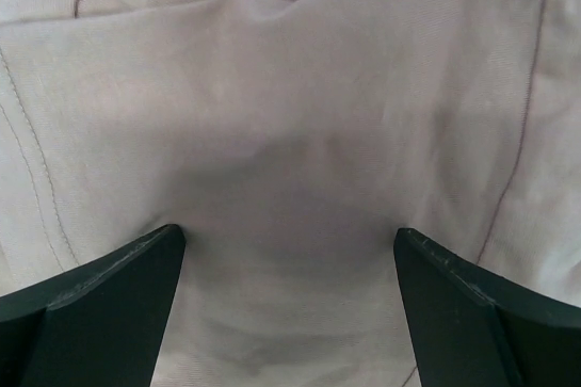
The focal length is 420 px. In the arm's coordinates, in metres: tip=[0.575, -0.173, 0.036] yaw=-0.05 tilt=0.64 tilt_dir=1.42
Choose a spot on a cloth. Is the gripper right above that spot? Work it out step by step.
Cloth: pixel (441, 80)
Spot straight below the gripper: (288, 232)
Offset right in the image ≈ 0.052 m
Offset up in the image ≈ 0.054 m
Image right, in the arm's axes = (cos(yaw), sin(yaw)) = (cos(-0.05), sin(-0.05)) = (0.999, -0.050)
Image up, in the arm's axes = (-sin(yaw), cos(yaw)) = (0.050, 0.999)
Move = offset right × image right + offset up × image up = 0.052 × (0.999, -0.050) + 0.054 × (0.050, 0.999) = (0.055, 0.051) m
Target = tip + move = (0.575, -0.173) + (0.055, 0.051) = (0.630, -0.122) m
Distance to move = √(0.055² + 0.051²) = 0.075 m
Lined up (within 0.02 m)? 0.075 ≥ 0.02, so no
